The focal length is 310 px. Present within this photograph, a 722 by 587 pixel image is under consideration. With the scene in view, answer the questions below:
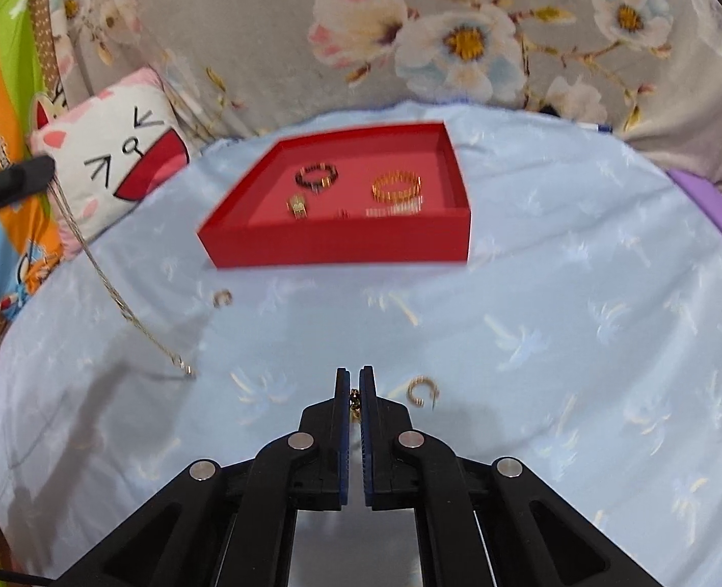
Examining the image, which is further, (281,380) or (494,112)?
(494,112)

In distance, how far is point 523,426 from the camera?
15.0 centimetres

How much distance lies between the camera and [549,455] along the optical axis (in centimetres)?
13.4

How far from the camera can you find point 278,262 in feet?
0.911

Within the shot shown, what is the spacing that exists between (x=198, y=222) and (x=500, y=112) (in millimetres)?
509

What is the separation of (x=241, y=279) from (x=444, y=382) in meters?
0.201

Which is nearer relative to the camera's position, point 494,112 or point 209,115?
point 494,112

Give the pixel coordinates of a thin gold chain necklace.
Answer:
(120, 303)

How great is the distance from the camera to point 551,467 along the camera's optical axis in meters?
0.129

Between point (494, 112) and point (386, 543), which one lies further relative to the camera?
point (494, 112)

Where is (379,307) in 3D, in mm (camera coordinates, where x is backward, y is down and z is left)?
(-232, 10, -13)

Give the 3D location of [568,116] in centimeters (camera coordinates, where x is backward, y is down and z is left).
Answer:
(-41.4, -32.3, -37.7)

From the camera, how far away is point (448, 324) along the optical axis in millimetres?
211

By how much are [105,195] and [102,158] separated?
79 mm

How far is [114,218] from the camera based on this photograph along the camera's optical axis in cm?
47.5

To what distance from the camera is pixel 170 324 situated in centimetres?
25.2

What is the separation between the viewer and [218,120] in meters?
0.577

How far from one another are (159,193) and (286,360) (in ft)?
1.685
